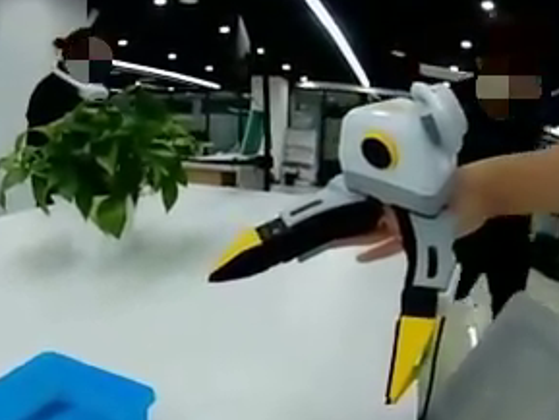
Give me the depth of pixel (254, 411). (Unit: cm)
Approximately 34.9 cm.
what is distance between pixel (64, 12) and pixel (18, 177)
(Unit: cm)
Approximately 334.2 cm.
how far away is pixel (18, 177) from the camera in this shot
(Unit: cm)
Approximately 61.5 cm.
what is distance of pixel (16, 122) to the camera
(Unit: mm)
Approximately 2721 mm.
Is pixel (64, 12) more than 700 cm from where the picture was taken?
No.
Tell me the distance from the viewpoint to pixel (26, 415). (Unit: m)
Approximately 0.266 m.
